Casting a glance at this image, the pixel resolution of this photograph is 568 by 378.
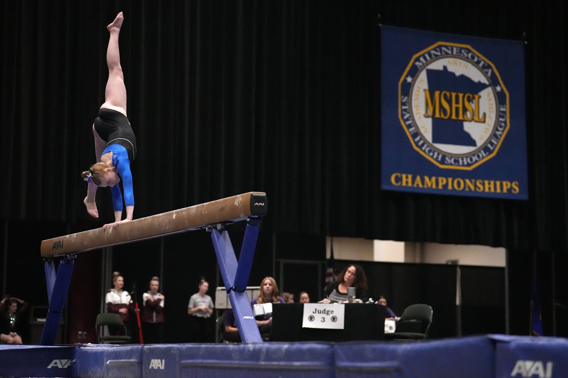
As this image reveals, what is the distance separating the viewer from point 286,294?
2238 centimetres

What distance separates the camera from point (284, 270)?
27.7 metres

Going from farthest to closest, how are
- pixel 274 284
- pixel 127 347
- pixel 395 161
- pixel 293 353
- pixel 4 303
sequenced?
pixel 395 161 → pixel 4 303 → pixel 274 284 → pixel 127 347 → pixel 293 353

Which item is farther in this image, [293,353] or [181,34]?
[181,34]

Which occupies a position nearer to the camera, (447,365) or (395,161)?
(447,365)

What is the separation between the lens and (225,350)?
23.5ft

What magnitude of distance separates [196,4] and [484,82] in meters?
5.83

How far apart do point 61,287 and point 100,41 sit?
919cm

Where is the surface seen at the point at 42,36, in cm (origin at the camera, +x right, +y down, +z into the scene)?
(-345, -217, 1997)

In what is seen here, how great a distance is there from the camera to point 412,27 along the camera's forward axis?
971 inches

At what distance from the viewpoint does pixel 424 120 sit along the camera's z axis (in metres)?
24.0

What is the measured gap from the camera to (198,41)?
21762 millimetres

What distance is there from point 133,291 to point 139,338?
1.96 m

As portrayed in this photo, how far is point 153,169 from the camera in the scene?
68.6 ft

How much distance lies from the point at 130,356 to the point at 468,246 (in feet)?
84.4

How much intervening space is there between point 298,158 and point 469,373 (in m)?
17.9

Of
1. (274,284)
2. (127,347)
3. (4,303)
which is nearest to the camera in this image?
(127,347)

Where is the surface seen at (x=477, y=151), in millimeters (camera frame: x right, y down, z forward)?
(3370, -646, 24403)

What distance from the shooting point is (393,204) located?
2384 centimetres

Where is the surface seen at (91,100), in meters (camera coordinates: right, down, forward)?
(-2.79, -1.29, 20.34)

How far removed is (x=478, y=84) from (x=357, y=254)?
9.11 m

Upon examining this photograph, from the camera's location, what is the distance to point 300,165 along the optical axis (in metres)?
22.8

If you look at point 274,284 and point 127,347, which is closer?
point 127,347
